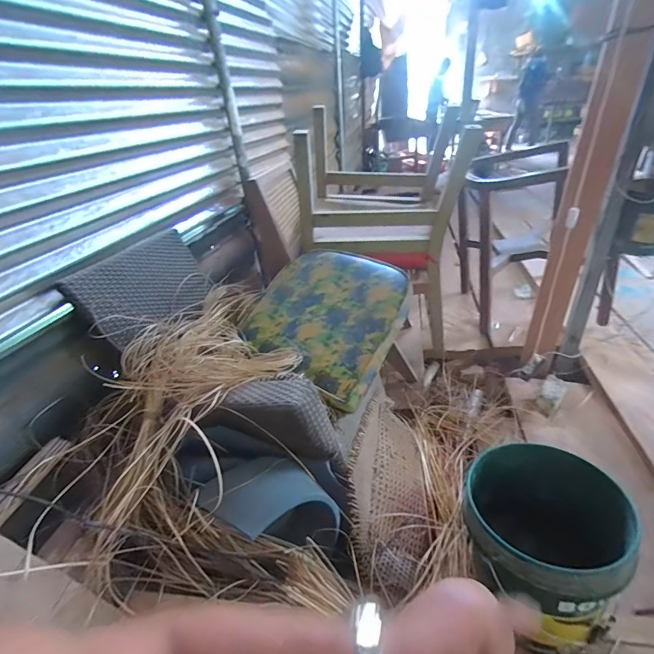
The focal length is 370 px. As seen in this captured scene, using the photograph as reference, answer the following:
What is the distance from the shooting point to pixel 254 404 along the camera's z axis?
719mm

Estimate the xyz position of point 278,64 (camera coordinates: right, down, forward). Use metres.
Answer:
(-0.267, -1.430, 2.008)

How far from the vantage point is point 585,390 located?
1297 millimetres

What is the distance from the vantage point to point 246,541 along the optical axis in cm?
73.0

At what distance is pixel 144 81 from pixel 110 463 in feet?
3.797

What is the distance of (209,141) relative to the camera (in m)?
1.429

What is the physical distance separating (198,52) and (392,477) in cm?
162.8

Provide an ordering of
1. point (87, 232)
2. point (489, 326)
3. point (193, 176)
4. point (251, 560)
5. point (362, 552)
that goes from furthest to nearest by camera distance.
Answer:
point (489, 326) > point (193, 176) > point (87, 232) > point (362, 552) > point (251, 560)

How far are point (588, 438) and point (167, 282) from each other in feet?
4.393

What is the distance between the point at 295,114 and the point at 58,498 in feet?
6.806

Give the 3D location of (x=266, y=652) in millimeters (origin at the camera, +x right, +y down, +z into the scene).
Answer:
(-58, 314, 355)

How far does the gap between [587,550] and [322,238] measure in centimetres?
106.4

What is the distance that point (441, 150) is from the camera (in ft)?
4.644

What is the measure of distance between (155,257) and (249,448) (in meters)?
0.619

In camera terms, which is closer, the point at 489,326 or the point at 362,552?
the point at 362,552

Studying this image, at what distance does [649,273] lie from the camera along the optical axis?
2.012 metres

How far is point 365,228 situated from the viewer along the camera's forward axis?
1.282 meters

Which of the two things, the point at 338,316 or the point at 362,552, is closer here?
the point at 362,552

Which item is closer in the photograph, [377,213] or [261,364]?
[261,364]

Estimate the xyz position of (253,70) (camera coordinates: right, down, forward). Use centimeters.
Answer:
(-34.5, -121.5, 174.2)

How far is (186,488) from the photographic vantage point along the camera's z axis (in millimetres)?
754

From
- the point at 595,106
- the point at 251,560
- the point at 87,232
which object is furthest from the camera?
the point at 595,106

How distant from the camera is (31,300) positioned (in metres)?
0.794
